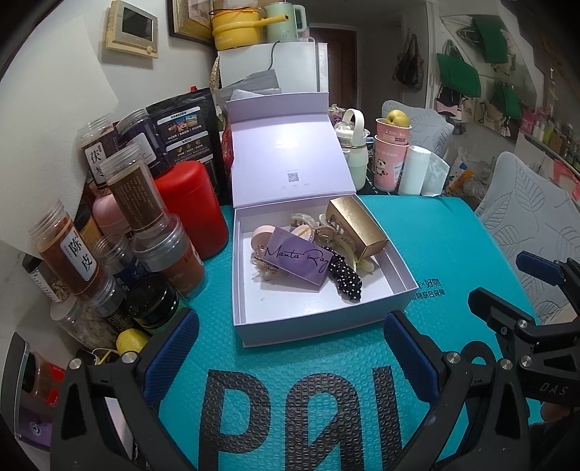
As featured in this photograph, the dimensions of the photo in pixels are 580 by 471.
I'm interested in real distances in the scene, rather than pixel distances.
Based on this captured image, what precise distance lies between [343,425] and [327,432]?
0.062ft

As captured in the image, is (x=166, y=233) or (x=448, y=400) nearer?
(x=448, y=400)

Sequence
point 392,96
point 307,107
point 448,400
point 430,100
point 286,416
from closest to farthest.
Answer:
point 448,400, point 286,416, point 307,107, point 430,100, point 392,96

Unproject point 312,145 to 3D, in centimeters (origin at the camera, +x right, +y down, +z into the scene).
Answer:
(4.8, -20.3, 41.8)

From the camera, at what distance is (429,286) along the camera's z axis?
0.301 m

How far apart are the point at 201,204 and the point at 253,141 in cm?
18.9

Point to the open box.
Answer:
(312,308)

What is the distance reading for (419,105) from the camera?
1543 millimetres

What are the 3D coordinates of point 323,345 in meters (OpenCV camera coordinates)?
(0.043, 0.124, 0.255)

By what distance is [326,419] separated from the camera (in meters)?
0.186

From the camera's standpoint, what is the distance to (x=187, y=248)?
0.946 ft

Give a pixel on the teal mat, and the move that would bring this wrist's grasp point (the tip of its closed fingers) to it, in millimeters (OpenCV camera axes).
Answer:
[453, 238], offset (341, -48, 238)

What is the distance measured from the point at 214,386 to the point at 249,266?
0.192 metres

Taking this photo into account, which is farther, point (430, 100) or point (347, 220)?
point (430, 100)

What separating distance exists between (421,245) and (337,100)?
3810 millimetres

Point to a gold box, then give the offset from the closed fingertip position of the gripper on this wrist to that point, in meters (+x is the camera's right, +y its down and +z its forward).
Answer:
(357, 226), offset (0.100, -0.063, 0.181)

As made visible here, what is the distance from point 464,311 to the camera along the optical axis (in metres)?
0.257

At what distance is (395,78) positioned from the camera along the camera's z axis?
5.283 ft

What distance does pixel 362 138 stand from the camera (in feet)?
1.396

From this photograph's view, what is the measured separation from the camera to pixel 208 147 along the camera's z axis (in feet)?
1.254
